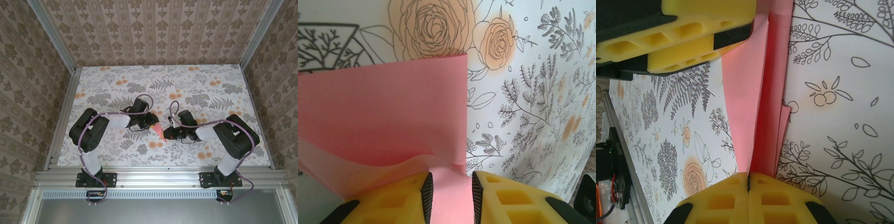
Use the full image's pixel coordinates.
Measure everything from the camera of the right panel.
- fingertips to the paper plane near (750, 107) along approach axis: 20 mm
